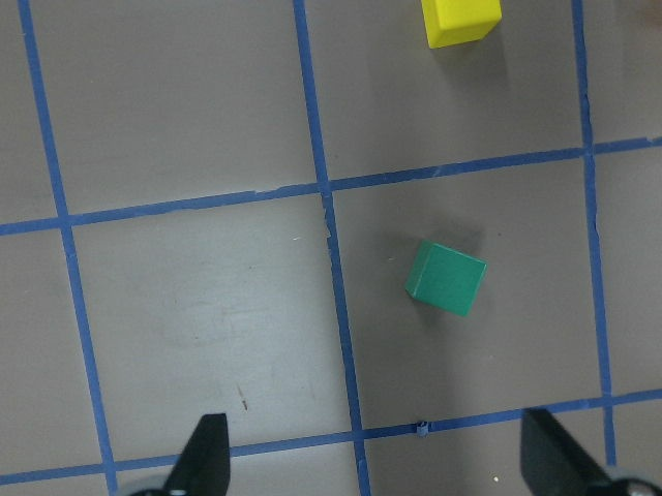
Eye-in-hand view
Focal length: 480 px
The yellow cube at (453, 21) lies ahead of the gripper tips, along the gripper axis, by 24cm.
The gripper is lined up with the yellow cube at (453, 21) once it moves 8cm to the right and 21cm up.
